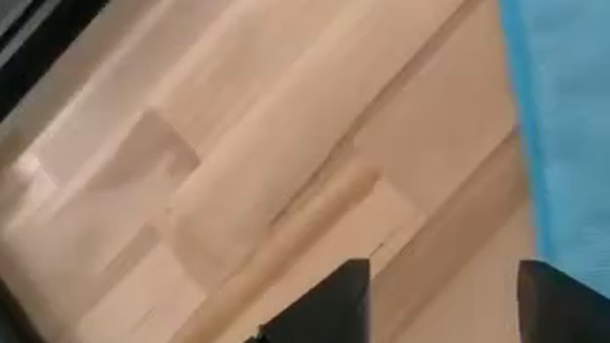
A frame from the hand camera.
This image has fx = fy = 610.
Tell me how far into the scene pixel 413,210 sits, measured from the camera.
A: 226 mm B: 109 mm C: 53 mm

A

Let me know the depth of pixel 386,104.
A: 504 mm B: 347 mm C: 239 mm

C

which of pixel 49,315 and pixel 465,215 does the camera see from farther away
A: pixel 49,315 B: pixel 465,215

A

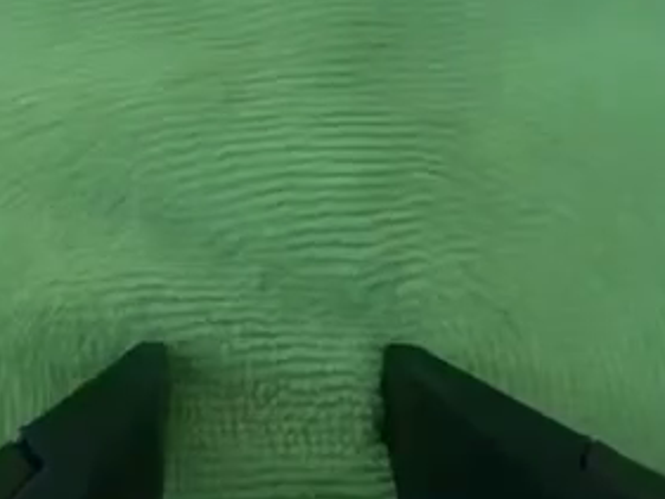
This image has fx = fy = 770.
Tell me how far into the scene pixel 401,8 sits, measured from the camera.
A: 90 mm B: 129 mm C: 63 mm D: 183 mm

B

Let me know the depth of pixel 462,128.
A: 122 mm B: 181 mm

A

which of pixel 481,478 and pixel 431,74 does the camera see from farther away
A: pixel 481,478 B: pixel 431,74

B

